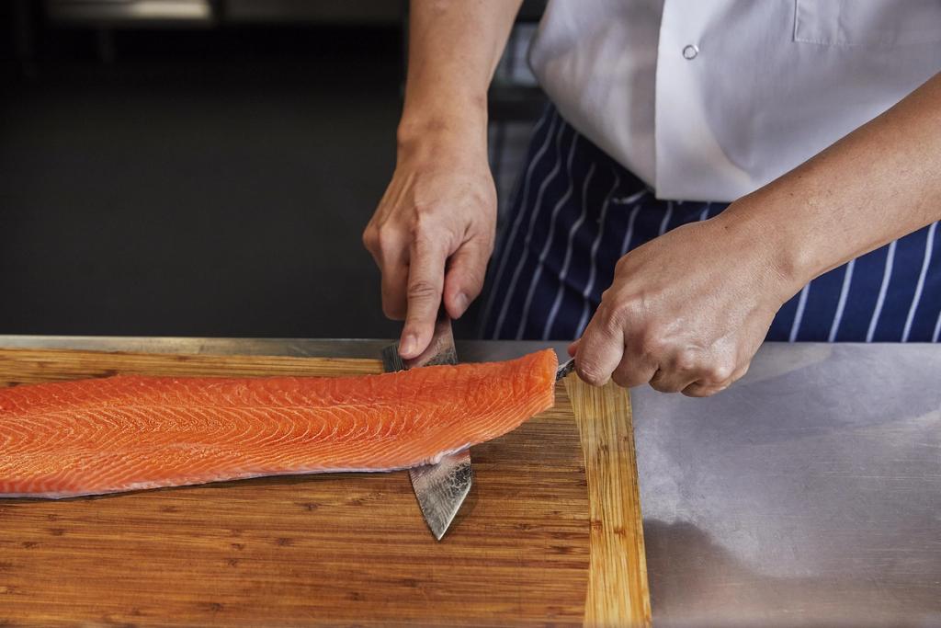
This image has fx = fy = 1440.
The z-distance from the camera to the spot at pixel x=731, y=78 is 1.172 m.
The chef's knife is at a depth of 1.101 m.
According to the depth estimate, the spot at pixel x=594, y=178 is 1.285 m from the camera.
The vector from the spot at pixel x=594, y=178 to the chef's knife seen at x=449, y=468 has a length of 0.326 m.
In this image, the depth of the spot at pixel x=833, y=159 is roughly 1.026 m.
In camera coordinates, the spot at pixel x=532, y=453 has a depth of 1.127 m.
